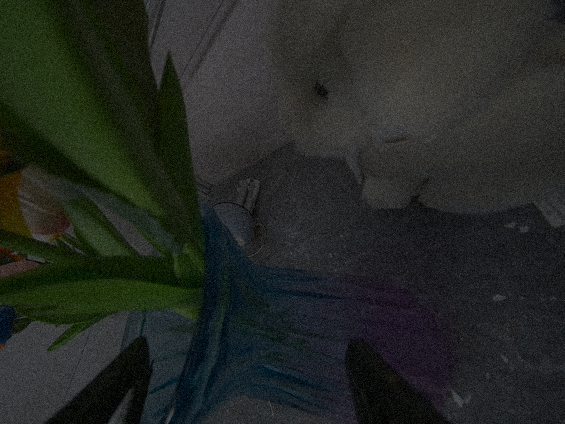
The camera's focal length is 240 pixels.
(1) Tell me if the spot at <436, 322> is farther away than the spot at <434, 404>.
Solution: Yes.
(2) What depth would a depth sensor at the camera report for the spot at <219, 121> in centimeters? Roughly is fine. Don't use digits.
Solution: Fifty centimetres.
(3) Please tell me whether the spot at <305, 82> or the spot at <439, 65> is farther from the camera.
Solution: The spot at <305, 82>.
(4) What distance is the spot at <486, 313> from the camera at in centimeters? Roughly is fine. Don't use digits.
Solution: Twenty centimetres.
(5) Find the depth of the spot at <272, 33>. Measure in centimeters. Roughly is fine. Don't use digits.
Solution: Fourteen centimetres.
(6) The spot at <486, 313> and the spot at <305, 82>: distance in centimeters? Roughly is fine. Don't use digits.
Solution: Twenty-one centimetres.
